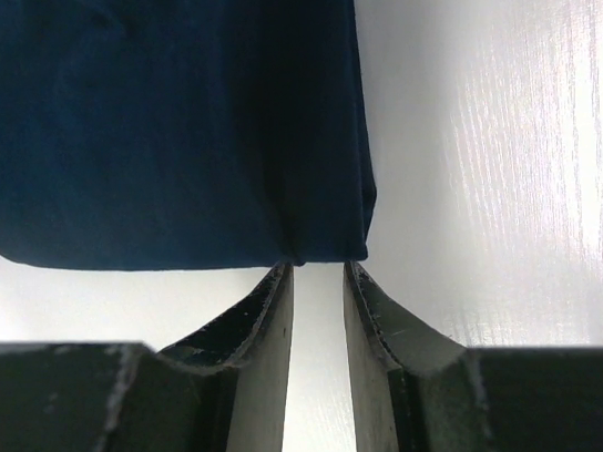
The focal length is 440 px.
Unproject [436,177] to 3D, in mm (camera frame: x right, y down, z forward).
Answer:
(52, -19, 167)

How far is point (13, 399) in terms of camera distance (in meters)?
0.034

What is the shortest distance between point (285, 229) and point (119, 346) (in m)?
0.146

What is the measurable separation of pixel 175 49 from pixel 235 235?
79mm

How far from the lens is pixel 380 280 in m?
0.194

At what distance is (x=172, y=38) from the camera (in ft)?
0.562

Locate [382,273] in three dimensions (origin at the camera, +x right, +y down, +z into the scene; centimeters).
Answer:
(3.6, 2.0, 19.2)

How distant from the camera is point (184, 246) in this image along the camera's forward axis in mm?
205

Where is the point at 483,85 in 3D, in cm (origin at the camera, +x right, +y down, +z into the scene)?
(6.3, -4.9, 14.8)

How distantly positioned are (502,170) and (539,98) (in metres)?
0.027

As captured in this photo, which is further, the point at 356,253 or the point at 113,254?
the point at 113,254

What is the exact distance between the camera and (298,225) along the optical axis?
0.179m

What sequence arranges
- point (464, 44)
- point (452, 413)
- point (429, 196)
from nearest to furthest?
1. point (452, 413)
2. point (464, 44)
3. point (429, 196)

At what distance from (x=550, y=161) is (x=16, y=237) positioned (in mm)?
268

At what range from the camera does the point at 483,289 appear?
0.178m

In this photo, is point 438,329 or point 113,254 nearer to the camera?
point 438,329

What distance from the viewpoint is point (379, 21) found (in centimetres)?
15.3

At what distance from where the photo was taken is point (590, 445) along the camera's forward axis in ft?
0.099

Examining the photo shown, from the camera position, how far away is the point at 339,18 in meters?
0.150

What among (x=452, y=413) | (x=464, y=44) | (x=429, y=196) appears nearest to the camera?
(x=452, y=413)

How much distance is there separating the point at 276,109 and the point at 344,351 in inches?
4.94

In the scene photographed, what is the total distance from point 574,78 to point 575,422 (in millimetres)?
141

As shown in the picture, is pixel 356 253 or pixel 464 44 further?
pixel 356 253
